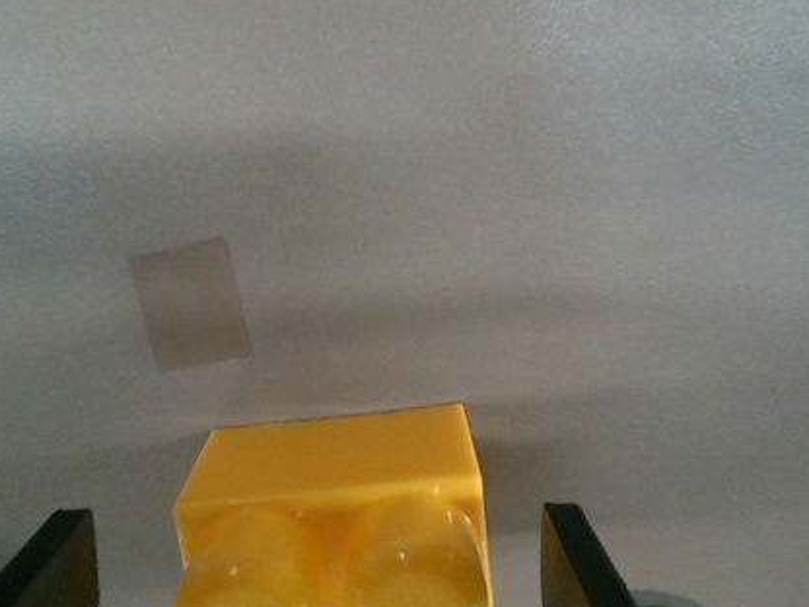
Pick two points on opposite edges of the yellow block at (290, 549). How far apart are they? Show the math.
True size ≈ 6.0 cm
Edge pixels: (184, 559), (484, 531)
Size in the image = √((484 - 184)² + (559 - 531)²) = 301 px
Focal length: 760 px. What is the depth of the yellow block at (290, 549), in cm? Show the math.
Distance from the camera = focal length × true size / size in the image = 760 × 6.0 / 301 = 15.1 cm
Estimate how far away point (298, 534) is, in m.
0.152
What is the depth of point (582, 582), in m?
0.120
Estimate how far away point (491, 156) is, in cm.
17.7
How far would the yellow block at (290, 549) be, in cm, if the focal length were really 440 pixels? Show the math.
Distance from the camera = focal length × true size / size in the image = 440 × 6.0 / 301 = 8.8 cm
